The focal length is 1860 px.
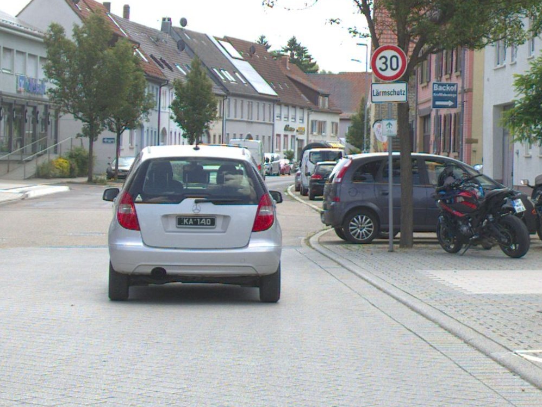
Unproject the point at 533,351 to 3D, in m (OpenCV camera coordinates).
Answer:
(1.94, 1.09, 13.79)

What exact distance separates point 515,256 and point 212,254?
9.97 metres

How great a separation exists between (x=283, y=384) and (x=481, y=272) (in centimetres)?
1194

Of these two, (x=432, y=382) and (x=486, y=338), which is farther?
(x=486, y=338)

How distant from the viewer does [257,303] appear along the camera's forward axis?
18.6 meters

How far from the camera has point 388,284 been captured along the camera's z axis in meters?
21.6

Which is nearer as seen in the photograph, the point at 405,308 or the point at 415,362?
the point at 415,362

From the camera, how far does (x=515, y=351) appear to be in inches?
548

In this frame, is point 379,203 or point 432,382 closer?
point 432,382

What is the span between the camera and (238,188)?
18.3m

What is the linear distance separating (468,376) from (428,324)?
3.84 m

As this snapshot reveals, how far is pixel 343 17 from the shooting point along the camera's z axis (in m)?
31.4

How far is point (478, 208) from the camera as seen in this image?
92.4 feet

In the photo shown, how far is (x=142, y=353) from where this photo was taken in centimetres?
1382

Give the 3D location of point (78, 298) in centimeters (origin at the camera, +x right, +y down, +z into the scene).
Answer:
(-196, 96, 1896)

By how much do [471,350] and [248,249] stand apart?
14.2ft

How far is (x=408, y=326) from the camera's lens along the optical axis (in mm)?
16375

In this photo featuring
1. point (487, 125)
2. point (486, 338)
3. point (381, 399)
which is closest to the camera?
point (381, 399)

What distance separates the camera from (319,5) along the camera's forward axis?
31378mm

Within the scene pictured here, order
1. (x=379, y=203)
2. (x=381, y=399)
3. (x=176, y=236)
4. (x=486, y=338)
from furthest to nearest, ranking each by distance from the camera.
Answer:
(x=379, y=203)
(x=176, y=236)
(x=486, y=338)
(x=381, y=399)

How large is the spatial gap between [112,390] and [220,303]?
6915 mm

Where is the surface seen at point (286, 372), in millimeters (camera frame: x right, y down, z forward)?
(104, 1138, 12666)

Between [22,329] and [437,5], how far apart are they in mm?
18230
